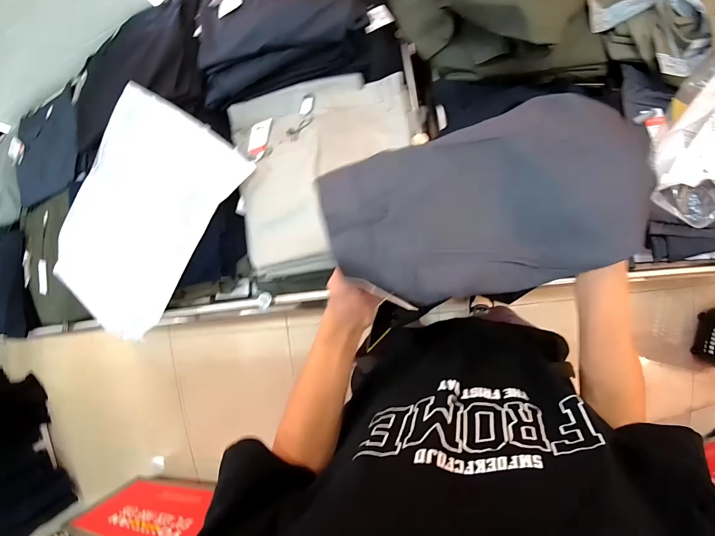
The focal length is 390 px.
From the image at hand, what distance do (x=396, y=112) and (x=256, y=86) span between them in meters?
0.27

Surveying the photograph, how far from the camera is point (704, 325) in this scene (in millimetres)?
1077

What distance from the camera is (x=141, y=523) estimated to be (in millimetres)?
1012

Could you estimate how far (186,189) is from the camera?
0.62m

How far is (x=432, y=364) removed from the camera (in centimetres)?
39.0

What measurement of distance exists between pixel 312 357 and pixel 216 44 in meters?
0.58

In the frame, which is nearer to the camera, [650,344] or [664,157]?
[664,157]

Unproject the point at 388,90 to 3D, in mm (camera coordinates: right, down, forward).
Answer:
(48, -311, 623)

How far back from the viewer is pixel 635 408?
1.019 ft

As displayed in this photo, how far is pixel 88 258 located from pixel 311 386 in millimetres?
569

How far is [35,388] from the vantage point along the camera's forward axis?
1.65m

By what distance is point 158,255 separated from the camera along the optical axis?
620 millimetres

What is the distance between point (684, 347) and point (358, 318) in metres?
1.59

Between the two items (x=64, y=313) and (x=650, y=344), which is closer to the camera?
(x=64, y=313)

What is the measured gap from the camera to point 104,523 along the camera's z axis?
971 mm

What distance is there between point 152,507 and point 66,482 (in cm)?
101.1

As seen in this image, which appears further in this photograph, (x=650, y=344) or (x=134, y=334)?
(x=650, y=344)

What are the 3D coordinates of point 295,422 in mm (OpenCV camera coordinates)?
(-71, 169, 402)

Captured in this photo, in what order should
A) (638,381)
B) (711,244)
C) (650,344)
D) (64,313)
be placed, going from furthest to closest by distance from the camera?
(650,344)
(64,313)
(711,244)
(638,381)

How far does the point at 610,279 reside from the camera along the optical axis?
306 millimetres

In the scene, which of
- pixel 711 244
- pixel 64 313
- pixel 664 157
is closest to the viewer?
pixel 664 157

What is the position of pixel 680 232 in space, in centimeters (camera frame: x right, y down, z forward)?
(59.3, -8.4, 52.9)

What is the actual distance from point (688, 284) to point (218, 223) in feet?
5.47
